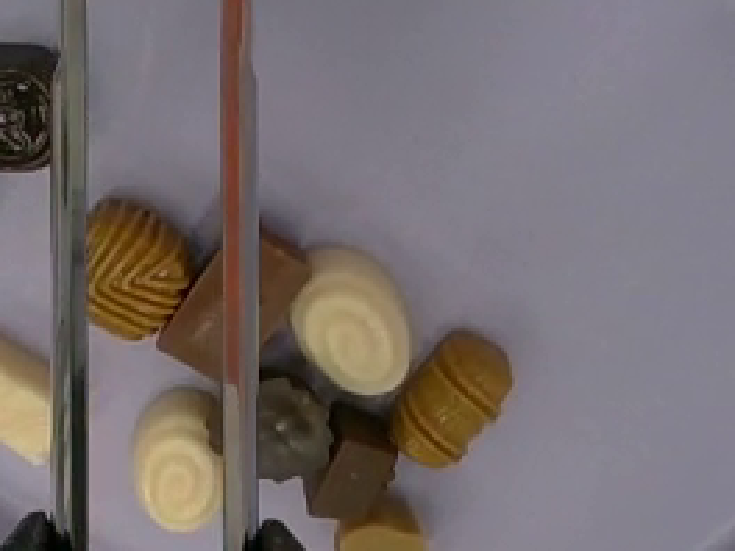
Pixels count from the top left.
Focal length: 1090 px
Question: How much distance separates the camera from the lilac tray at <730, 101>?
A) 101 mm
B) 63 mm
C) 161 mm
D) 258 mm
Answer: D

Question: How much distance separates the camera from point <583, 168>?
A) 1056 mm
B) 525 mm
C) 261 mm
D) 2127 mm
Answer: C

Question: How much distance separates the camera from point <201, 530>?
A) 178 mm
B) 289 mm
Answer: B

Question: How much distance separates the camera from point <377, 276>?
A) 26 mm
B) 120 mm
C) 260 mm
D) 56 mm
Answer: C

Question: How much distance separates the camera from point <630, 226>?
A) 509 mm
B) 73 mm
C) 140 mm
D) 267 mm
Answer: D

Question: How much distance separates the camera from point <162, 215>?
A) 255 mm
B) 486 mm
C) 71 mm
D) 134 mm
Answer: A

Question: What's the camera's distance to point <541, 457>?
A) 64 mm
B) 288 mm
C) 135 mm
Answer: B

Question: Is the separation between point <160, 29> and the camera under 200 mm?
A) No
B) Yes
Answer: A

